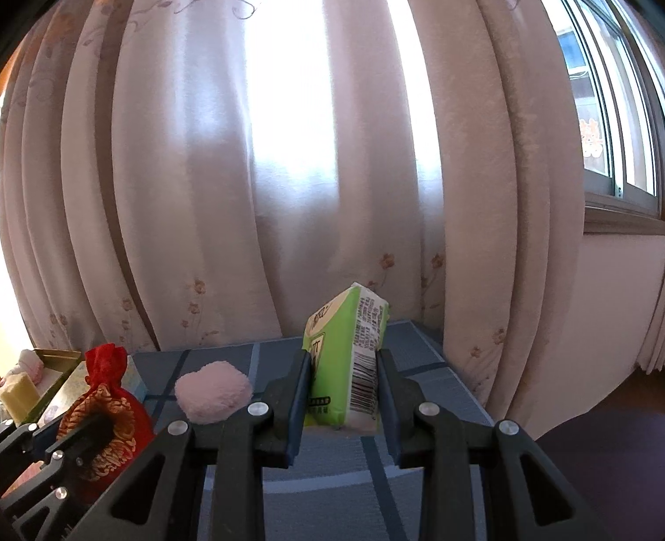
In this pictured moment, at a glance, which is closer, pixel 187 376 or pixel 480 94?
pixel 480 94

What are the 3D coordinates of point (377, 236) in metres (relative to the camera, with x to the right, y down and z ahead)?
(0.052, -0.039, 0.310)

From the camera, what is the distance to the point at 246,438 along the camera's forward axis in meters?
0.061

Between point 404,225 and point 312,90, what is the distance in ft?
0.629

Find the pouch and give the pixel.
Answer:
(104,407)

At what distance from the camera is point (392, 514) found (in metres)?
0.113

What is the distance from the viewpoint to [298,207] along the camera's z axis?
0.972ft

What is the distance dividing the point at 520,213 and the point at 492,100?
0.326ft

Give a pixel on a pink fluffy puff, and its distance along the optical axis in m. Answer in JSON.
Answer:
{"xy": [212, 396], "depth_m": 0.196}

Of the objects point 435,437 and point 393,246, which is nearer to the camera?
point 435,437

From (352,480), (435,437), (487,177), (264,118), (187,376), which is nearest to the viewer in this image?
(435,437)

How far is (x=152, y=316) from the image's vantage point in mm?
314

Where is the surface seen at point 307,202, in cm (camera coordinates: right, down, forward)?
(-2.8, -7.6, 29.5)

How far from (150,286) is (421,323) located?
1.240ft

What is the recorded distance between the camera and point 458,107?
0.180 m

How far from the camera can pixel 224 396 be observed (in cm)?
20.0

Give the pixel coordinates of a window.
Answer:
(614, 116)

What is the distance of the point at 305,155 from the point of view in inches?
10.97

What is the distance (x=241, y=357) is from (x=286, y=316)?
0.079m

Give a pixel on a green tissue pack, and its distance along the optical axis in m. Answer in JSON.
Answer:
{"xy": [346, 359], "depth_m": 0.104}

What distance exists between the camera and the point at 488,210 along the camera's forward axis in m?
0.195
